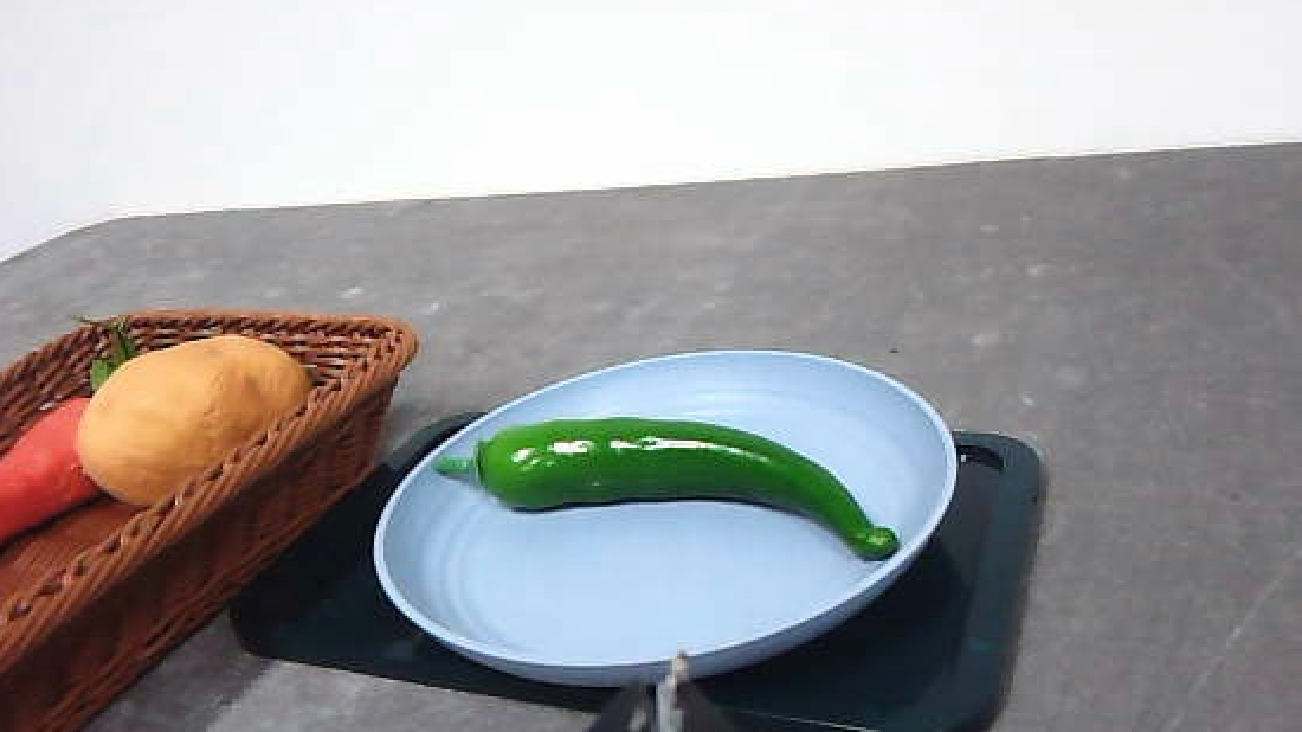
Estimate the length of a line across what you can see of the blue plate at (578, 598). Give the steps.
Real span ~ 19.0 cm
Edges: (376, 548), (953, 488)
Span in the image = sqrt((953 - 376)**2 + (548 - 488)**2) = 580 px
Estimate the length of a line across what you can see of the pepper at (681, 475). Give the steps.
Real span ~ 14.2 cm
Edges: (477, 446), (854, 500)
Span in the image = sqrt((854 - 477)**2 + (500 - 446)**2) = 381 px
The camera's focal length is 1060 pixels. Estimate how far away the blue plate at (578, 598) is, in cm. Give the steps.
Distance = focal length * real span / span in the image = 1060 * 19.0 / 580 = 34.7 cm
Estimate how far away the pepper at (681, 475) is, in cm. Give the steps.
Distance = focal length * real span / span in the image = 1060 * 14.2 / 381 = 39.5 cm
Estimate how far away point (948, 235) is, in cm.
59.9
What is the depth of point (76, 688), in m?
0.334
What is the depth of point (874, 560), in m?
0.342
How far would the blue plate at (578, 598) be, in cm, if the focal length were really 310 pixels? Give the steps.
Distance = focal length * real span / span in the image = 310 * 19.0 / 580 = 10.2 cm
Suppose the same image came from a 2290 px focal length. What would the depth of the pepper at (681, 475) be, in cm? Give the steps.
Distance = focal length * real span / span in the image = 2290 * 14.2 / 381 = 85.3 cm
